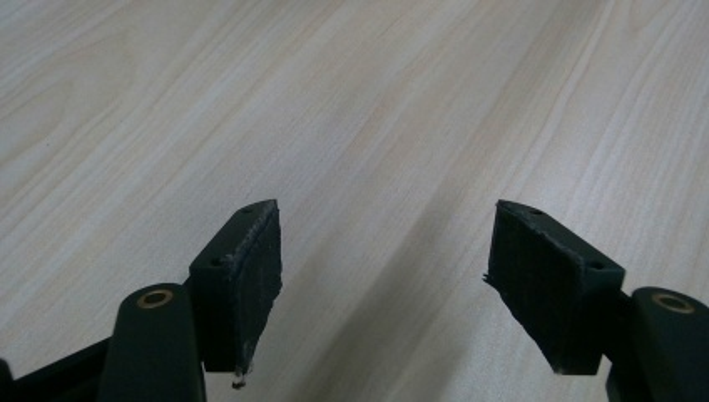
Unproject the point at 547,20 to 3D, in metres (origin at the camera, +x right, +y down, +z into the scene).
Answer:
(0.091, -0.085, 0.171)

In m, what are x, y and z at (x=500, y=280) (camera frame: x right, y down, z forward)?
(0.038, 0.021, 0.095)

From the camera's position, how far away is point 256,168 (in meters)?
0.139

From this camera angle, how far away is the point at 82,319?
4.66 inches

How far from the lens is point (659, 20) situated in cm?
17.5

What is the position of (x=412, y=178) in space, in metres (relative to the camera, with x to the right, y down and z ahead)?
(0.022, -0.009, 0.141)

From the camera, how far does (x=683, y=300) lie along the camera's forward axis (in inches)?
2.51

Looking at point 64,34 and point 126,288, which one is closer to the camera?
point 126,288

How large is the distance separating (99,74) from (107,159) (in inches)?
1.56

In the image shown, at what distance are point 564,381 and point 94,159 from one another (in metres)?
0.185

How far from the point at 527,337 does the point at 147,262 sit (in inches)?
5.28

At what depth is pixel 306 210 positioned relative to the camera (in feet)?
0.442

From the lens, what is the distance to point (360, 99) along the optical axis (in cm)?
15.1

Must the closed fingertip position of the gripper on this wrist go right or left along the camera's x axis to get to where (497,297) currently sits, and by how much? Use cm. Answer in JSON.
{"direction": "right", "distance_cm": 4.1}

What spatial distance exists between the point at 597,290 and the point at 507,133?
0.316 feet

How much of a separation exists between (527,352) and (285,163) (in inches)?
4.32

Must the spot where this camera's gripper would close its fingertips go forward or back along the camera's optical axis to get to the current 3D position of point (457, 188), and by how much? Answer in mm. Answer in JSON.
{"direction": "forward", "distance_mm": 27}

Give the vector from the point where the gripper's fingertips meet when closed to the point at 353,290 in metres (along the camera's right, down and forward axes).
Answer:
(-0.010, 0.024, 0.013)

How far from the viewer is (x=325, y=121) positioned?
14.7 centimetres

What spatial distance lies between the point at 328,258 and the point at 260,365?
0.041 meters

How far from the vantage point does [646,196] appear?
5.70 inches

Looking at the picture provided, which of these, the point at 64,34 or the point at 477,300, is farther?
the point at 64,34

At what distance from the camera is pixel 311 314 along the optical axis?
0.404ft

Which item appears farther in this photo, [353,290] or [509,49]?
[509,49]

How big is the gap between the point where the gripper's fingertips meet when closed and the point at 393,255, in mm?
22
